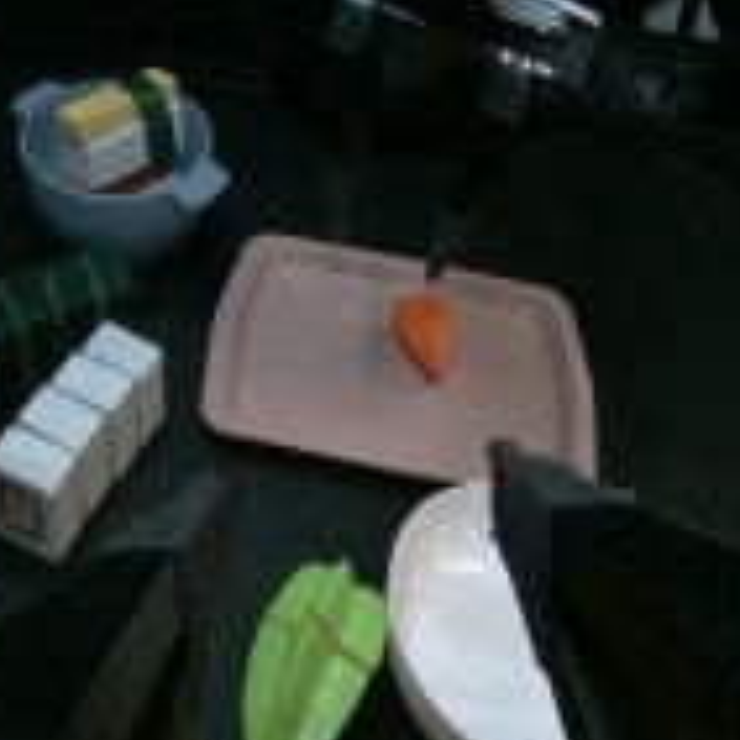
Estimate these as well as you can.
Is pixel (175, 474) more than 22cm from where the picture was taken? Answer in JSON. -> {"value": true}
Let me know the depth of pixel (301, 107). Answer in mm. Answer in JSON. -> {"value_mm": 673}
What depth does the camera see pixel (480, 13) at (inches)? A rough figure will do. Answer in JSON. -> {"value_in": 14}
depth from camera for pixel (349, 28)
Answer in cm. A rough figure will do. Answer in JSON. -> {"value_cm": 37}
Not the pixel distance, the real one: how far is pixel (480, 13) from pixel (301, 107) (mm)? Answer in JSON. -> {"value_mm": 329}
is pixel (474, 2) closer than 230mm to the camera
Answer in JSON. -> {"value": false}
